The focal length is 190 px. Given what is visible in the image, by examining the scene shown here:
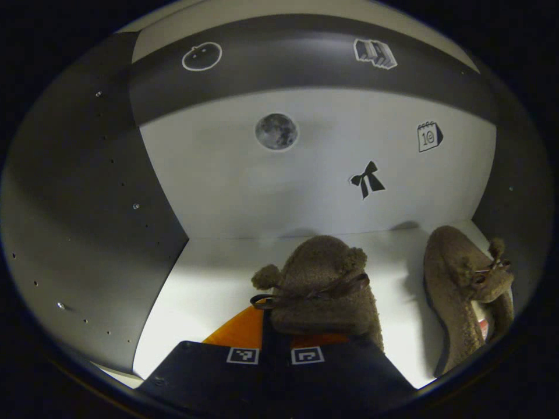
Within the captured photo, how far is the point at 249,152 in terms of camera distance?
169 mm

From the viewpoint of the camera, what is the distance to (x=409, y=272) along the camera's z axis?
0.169 m

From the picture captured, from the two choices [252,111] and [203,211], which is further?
[203,211]

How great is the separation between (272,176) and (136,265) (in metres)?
0.188

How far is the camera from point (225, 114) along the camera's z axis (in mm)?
144

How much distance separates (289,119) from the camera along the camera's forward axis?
0.146 meters

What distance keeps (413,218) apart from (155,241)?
0.341 metres

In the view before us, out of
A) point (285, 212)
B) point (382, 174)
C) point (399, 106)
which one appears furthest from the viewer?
point (285, 212)

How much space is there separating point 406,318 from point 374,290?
0.175ft

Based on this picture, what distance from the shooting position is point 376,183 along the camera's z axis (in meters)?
0.182

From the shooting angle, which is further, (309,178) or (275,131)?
(309,178)

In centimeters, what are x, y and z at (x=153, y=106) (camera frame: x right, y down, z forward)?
(-12.9, -12.2, 13.0)

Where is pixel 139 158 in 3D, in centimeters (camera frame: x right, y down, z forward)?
(-16.2, -6.8, 16.4)

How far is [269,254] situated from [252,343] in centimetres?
15.2

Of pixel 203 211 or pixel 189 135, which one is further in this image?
pixel 203 211

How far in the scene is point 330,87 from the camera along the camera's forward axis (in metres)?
0.123

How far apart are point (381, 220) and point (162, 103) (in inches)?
11.66

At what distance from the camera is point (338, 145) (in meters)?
0.159

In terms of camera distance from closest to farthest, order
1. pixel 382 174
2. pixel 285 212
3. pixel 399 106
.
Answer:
pixel 399 106 < pixel 382 174 < pixel 285 212

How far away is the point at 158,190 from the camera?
0.663 feet

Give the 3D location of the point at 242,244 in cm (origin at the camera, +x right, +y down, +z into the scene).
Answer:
(-5.0, 5.4, 24.4)

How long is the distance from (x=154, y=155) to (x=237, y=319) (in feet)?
0.670

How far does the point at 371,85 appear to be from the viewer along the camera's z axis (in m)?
0.115
